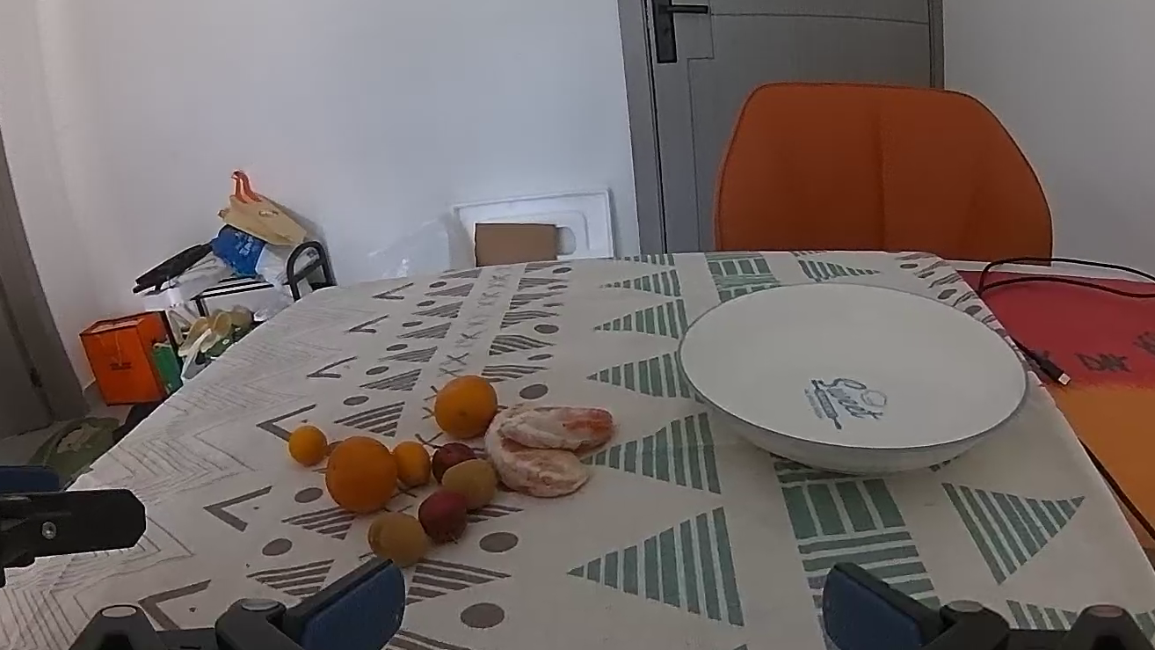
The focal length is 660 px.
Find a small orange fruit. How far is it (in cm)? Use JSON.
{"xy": [359, 464], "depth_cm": 32.4}
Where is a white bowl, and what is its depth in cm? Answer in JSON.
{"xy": [838, 377], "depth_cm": 39.6}
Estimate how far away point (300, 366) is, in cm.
50.8
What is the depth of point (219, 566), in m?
0.302
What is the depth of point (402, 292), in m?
0.633
